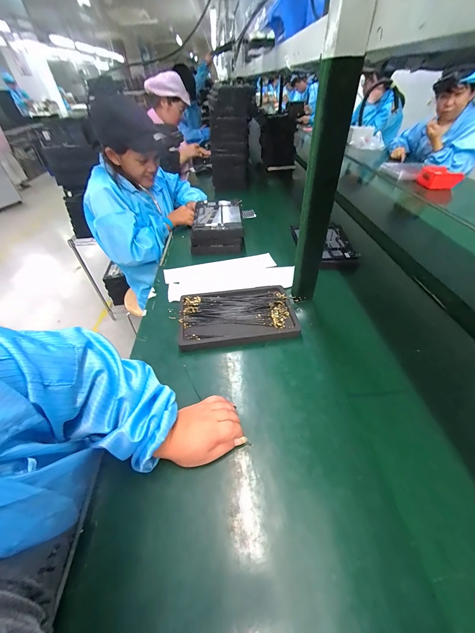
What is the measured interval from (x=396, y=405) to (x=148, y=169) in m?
0.941

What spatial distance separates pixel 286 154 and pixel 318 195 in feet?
3.577

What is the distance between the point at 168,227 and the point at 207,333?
1.822ft

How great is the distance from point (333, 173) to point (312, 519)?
0.493 metres

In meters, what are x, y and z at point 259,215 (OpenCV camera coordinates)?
(0.089, -0.397, 0.969)

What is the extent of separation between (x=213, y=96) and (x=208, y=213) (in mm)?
543

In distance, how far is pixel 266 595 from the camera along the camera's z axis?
0.256 metres

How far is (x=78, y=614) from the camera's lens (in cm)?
24.5

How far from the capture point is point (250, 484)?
325 millimetres

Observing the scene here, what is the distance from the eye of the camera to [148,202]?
2.920 ft

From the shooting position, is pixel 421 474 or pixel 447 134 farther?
pixel 447 134

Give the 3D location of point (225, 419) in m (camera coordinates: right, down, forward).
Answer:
(-0.017, 0.147, 0.350)

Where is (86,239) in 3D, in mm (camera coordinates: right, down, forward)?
(-814, -417, 1329)

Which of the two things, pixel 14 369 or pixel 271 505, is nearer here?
pixel 14 369

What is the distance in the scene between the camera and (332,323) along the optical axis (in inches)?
21.03

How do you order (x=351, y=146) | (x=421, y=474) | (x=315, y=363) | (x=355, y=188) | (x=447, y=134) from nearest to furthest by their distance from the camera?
(x=421, y=474), (x=315, y=363), (x=447, y=134), (x=351, y=146), (x=355, y=188)

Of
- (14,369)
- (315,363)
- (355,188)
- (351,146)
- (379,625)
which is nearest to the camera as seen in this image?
(14,369)

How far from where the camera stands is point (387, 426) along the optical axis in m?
0.386

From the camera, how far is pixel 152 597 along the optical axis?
0.842 ft

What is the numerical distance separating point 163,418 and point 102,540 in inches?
5.98

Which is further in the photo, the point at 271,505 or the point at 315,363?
the point at 315,363

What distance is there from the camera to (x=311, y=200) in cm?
43.0

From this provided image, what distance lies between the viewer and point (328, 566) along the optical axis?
0.269 meters
